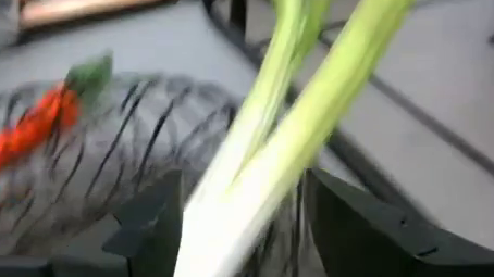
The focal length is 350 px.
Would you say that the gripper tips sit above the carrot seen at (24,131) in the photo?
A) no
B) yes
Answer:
A
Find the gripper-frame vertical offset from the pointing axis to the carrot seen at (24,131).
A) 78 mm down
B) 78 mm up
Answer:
A
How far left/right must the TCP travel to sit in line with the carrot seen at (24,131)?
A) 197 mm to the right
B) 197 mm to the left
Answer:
B
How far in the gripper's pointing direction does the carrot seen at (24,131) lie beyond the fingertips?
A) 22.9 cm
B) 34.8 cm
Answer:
A
